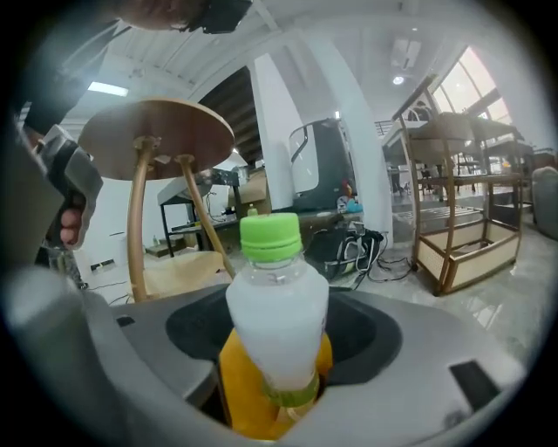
At what distance from the camera does the spot at (x=378, y=142) appear? Use a full sentence. -> In this image, the depth of the spot at (x=378, y=142) is roughly 71.9 cm.
I'd like to know the distance between the spot at (x=230, y=234) and the spot at (x=378, y=142). Use a full sentence. -> The distance of the spot at (x=230, y=234) from the spot at (x=378, y=142) is about 158.6 cm.
what is distance of the spot at (x=230, y=234) to the camera
Use a full sentence. -> In this image, the depth of the spot at (x=230, y=234) is roughly 141.8 cm.
How far is it from the spot at (x=336, y=140) over to the spot at (x=353, y=148)? Use a full sentence. -> The estimated distance from the spot at (x=353, y=148) to the spot at (x=336, y=140) is 47.5 cm.
What depth does the camera see the spot at (x=353, y=148) at? Use a full sentence. -> The spot at (x=353, y=148) appears at a camera distance of 80.9 cm.
how far the spot at (x=239, y=113) from the spot at (x=377, y=185)
Use a full sentence. -> From the spot at (x=239, y=113) to the spot at (x=377, y=185) it is 260.6 cm.
Which object lies further away from the lens, the spot at (x=397, y=249) or the spot at (x=336, y=140)? Use a full sentence. -> From the camera's viewpoint, the farther of the spot at (x=397, y=249) and the spot at (x=336, y=140) is the spot at (x=336, y=140).
